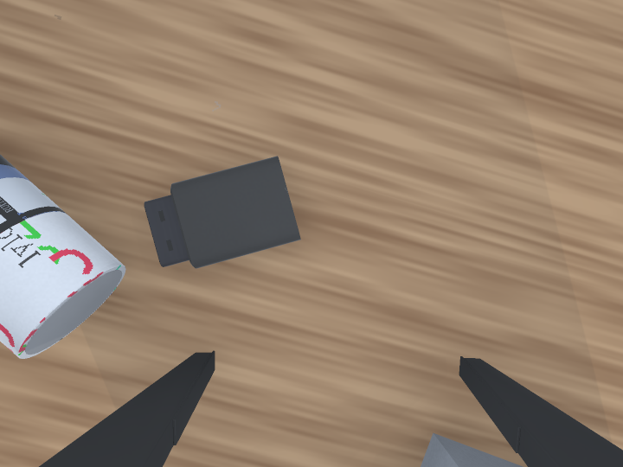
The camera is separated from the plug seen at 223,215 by 11.9 cm.
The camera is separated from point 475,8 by 13.5 cm.
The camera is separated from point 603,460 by 7.8 cm.
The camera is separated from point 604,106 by 13.7 cm.
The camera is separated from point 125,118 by 12.9 cm.
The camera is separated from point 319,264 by 13.1 cm.
